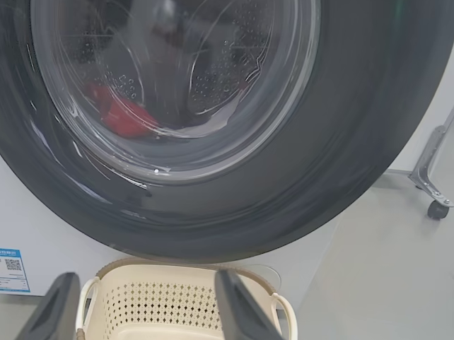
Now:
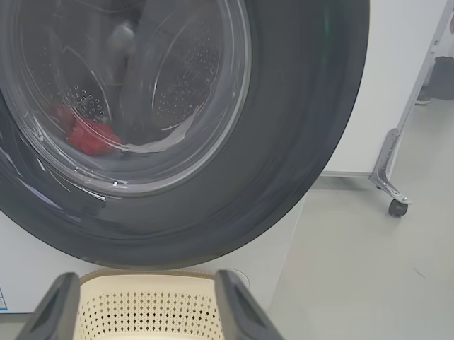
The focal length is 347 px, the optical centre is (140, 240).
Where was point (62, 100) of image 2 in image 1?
[100, 78]
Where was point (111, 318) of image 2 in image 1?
[134, 308]
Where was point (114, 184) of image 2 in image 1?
[154, 171]
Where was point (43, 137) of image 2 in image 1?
[79, 116]
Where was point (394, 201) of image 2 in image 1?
[434, 202]
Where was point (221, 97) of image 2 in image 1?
[272, 81]
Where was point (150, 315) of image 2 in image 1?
[175, 307]
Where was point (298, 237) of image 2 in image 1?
[331, 235]
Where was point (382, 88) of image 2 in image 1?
hidden
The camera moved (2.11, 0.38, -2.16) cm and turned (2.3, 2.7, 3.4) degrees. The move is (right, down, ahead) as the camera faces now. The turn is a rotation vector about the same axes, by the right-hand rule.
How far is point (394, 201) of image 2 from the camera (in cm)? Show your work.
Same point in image 1: (434, 202)
Lens distortion: too large to triangulate
Depth: about 103.9 cm
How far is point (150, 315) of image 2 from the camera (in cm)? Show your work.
Same point in image 1: (175, 307)
Lens distortion: small
With the camera's turn undone = (175, 307) rotated by (-2.3, -2.7, -3.4) degrees = (163, 320)
Disparity in x = 163 - 150 = 13 px
Pixels from centre = 163 - 140 = 23 px
Depth = (focal length * move right - pixels from centre * move ahead) / disparity = (347 * 2.11 - 23 * (-2.16)) / 13 = (732.17 - (-49.68)) / 13 = 781.85 / 13 = 60.1 cm
